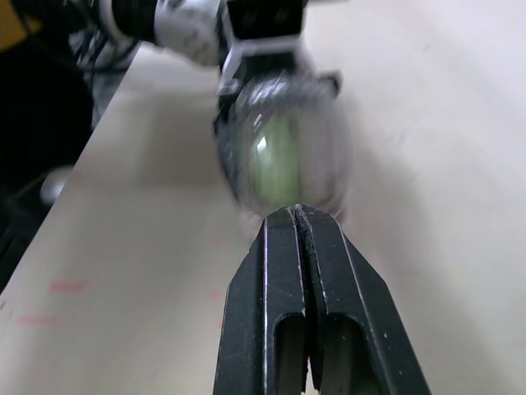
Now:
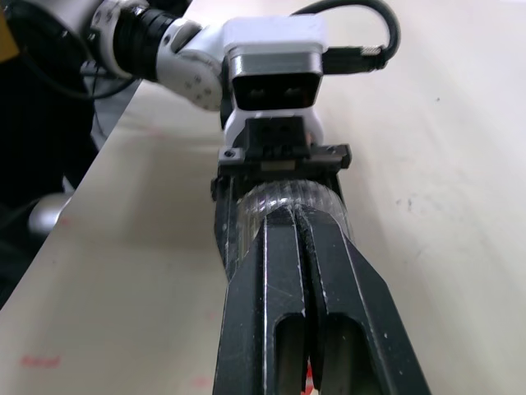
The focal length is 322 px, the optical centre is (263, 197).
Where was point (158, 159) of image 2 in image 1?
[160, 116]
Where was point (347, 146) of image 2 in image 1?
[338, 71]
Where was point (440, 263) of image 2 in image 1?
[431, 187]
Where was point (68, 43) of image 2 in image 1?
[66, 8]
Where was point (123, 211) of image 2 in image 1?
[132, 162]
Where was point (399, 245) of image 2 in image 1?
[392, 174]
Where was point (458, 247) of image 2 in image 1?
[448, 172]
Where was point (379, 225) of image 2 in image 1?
[373, 158]
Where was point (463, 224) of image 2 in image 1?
[453, 153]
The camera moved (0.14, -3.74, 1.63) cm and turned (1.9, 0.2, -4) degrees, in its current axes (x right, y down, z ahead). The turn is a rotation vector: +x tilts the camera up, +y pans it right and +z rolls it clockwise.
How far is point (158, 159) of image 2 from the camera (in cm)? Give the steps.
Match in image 1: (160, 116)
Lens distortion: small
Without the rotation = (160, 116) rotated by (-1.9, -0.2, 4) degrees = (165, 120)
Parallax in y = 120 - 159 = -39 px
Pixels from centre = 120 - 197 = -77 px
Depth = (focal length * move down - pixels from centre * move ahead) / parallax = (322 * (-3.74) - (-77) * 1.63) / (-39) = (-1204.28 - (-125.51)) / (-39) = -1078.77 / (-39) = 27.7 cm
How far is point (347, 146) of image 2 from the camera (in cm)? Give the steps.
Match in image 1: (338, 71)
Lens distortion: small
Without the rotation = (338, 71) rotated by (-1.9, -0.2, 4) degrees = (344, 89)
Parallax in y = 89 - 146 = -57 px
Pixels from centre = 89 - 197 = -108 px
Depth = (focal length * move down - pixels from centre * move ahead) / parallax = (322 * (-3.74) - (-108) * 1.63) / (-57) = (-1204.28 - (-176.04)) / (-57) = -1028.24 / (-57) = 18.0 cm
